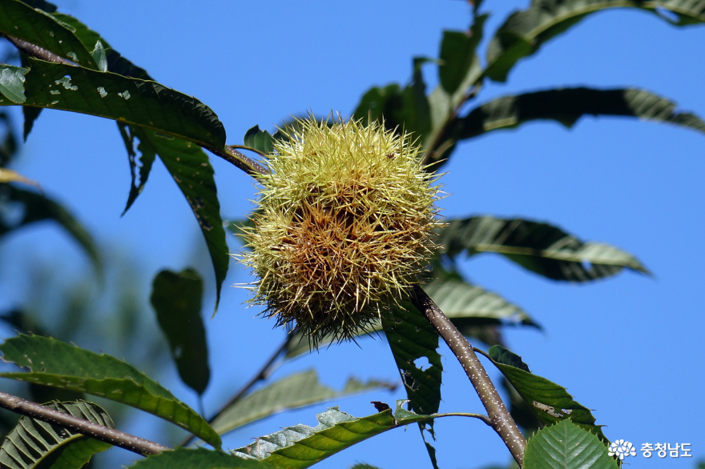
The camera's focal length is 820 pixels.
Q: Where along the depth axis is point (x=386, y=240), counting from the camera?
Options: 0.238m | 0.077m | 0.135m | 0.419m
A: 0.238m
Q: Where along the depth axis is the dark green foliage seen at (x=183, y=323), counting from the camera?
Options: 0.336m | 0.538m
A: 0.336m
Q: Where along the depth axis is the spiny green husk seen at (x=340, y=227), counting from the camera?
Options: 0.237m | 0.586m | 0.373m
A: 0.237m
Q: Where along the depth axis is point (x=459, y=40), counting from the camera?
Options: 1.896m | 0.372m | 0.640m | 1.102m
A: 0.372m
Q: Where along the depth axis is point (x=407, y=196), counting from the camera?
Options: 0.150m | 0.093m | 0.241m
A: 0.241m
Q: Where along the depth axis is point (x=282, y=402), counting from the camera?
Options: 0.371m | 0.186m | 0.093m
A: 0.371m
